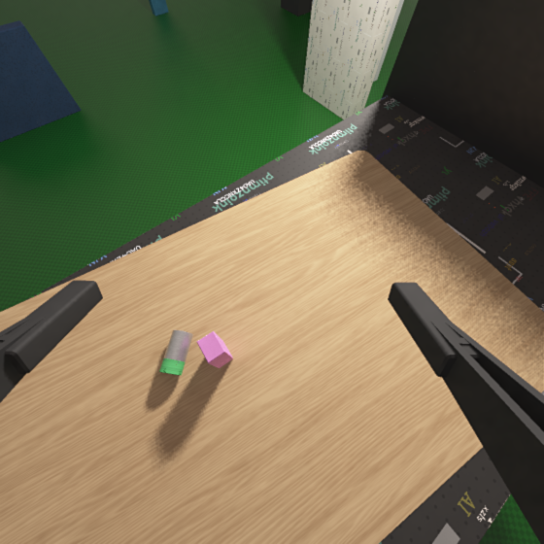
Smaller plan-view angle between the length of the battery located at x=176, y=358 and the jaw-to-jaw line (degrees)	81
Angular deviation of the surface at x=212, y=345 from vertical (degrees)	90
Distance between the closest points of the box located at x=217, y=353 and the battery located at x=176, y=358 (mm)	23
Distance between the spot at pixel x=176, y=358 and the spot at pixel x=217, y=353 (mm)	67
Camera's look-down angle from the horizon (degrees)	64
